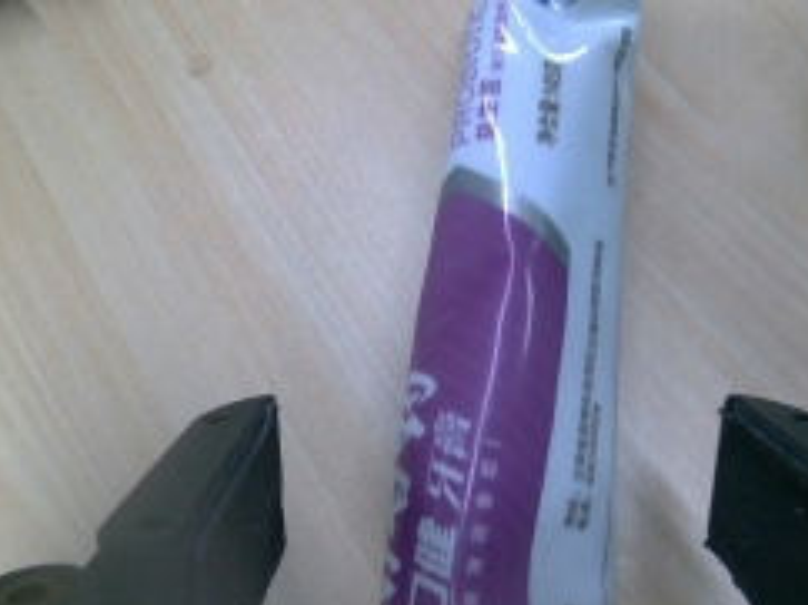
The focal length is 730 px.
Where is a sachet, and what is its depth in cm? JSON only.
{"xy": [502, 436], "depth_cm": 10.0}
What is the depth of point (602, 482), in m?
0.11
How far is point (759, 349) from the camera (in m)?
0.13
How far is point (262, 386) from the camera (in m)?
0.14
